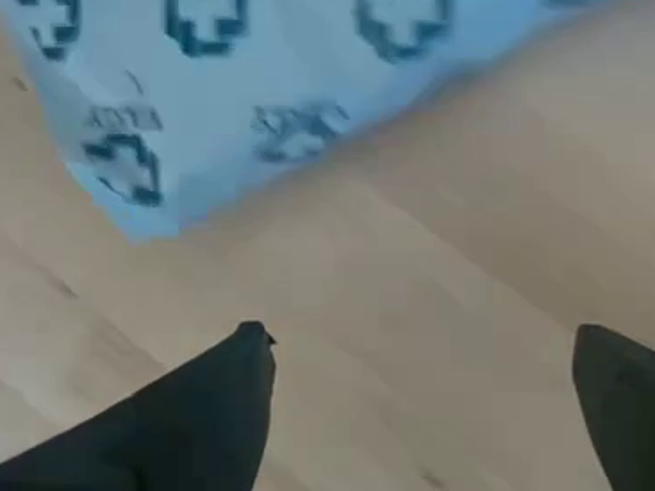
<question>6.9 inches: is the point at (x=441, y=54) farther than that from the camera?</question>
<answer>No</answer>
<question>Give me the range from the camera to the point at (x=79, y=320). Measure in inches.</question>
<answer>8.6</answer>
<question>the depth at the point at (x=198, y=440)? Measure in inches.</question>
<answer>2.9</answer>
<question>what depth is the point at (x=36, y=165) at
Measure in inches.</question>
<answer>8.6</answer>
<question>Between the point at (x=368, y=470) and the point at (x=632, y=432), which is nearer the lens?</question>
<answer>point at (x=632, y=432)</answer>
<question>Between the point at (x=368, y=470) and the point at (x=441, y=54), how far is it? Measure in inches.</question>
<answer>5.1</answer>
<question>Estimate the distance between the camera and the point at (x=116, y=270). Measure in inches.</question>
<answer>8.3</answer>
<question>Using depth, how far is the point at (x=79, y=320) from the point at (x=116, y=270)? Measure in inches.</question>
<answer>1.0</answer>
